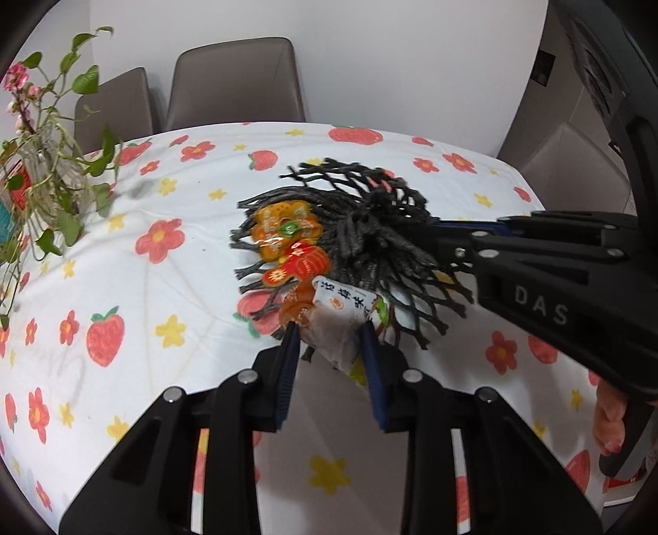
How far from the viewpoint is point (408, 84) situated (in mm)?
653

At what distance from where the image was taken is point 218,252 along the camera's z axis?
19.1 cm

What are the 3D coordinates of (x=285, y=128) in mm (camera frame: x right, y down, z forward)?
(-65, -202, 326)

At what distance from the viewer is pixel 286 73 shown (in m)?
0.582

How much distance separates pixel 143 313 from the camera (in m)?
0.154

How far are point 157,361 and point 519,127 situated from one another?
3.854ft

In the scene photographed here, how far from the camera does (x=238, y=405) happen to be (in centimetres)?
6.1

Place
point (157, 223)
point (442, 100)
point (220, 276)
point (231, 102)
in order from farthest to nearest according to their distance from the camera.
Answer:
1. point (442, 100)
2. point (231, 102)
3. point (157, 223)
4. point (220, 276)

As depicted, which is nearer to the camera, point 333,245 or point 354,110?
point 333,245

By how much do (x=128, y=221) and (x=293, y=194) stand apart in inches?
7.94

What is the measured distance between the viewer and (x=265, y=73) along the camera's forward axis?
22.43 inches

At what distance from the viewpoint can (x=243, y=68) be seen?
546mm

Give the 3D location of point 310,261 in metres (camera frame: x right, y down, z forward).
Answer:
(-0.010, -0.003, 0.136)

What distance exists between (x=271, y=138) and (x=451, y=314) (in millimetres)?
303

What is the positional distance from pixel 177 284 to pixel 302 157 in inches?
7.84

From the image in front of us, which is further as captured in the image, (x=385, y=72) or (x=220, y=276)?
(x=385, y=72)

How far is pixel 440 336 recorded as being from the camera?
0.535 ft
